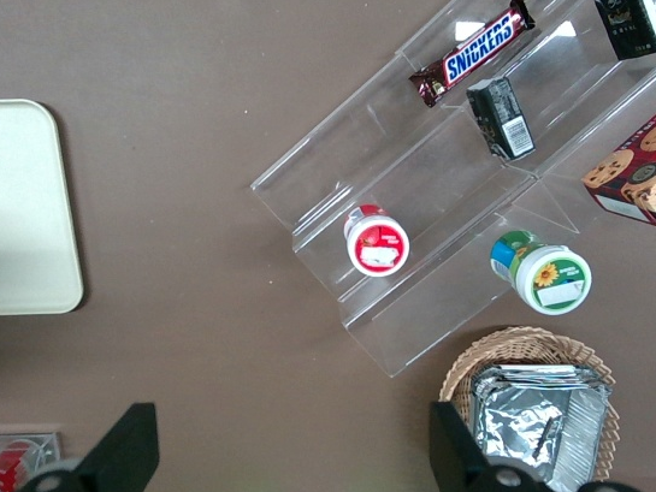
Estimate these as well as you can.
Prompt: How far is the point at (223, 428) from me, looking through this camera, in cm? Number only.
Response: 64.5

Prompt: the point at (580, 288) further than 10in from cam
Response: yes

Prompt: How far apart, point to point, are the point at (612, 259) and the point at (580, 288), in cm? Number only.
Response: 29.3

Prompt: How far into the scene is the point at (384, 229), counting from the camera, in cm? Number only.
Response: 38.2

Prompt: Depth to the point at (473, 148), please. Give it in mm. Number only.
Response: 558

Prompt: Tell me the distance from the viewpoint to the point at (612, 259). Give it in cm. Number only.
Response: 59.7

